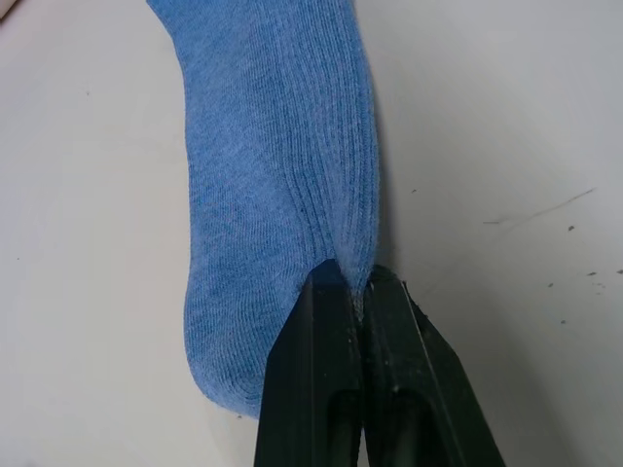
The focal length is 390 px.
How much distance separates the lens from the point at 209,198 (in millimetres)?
126

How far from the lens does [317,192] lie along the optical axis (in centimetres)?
10.0

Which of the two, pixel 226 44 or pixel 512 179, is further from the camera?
pixel 226 44

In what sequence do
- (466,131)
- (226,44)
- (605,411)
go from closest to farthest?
(605,411), (466,131), (226,44)

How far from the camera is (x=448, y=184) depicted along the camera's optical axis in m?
0.097

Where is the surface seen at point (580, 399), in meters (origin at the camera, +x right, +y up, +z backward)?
(0.056, -0.034, -0.078)

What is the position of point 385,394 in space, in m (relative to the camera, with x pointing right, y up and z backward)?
(0.012, -0.026, -0.060)

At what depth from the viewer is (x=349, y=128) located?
0.099m

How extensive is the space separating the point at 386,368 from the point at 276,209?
58 mm

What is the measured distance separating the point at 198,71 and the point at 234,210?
6.4 centimetres

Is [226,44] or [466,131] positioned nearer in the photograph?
[466,131]

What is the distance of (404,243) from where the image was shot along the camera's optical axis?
0.318ft

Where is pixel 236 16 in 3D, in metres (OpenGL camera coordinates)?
(-0.027, 0.078, -0.136)

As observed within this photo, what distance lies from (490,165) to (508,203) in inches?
0.42

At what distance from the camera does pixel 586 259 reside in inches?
3.29

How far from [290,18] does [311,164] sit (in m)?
0.051

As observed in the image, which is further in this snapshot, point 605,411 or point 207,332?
point 207,332

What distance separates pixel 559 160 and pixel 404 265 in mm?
44

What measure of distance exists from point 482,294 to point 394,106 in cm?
5.5

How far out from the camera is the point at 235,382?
0.328ft

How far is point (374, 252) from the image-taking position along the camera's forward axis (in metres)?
0.093

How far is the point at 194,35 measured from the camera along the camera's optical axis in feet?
0.493

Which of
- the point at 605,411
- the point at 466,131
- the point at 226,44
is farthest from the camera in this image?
the point at 226,44
